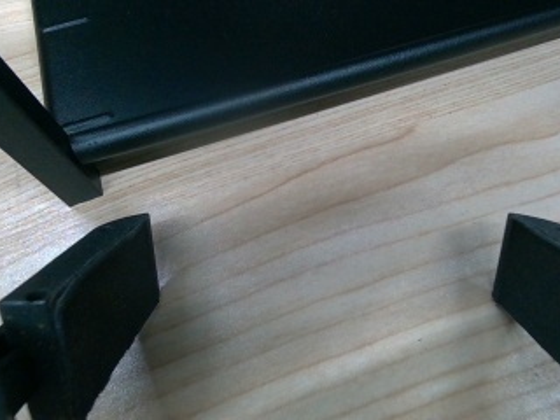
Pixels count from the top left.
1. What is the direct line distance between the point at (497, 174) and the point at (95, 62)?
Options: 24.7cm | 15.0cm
15.0cm
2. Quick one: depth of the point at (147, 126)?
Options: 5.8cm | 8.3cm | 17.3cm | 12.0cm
12.0cm
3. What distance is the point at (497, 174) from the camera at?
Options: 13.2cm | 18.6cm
13.2cm
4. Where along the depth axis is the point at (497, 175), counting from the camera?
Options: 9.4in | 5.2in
5.2in
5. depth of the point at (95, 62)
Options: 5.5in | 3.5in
5.5in
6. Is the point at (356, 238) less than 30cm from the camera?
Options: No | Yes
Yes
